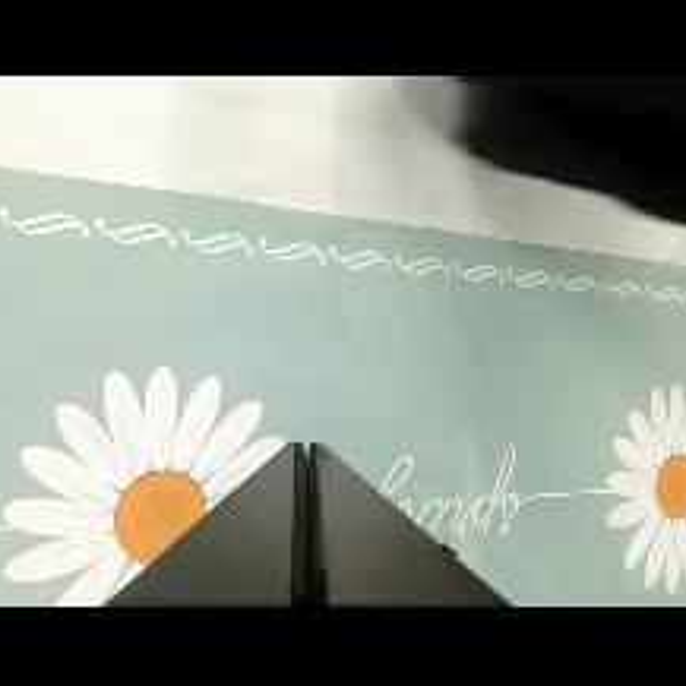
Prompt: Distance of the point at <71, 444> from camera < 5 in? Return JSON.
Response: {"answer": false}

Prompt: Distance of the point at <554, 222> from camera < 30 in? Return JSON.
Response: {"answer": true}

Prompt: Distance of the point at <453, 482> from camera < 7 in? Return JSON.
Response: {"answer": false}

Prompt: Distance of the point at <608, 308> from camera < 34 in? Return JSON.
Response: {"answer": true}

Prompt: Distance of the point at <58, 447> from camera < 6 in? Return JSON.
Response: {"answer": false}

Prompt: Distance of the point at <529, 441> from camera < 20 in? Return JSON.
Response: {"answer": true}

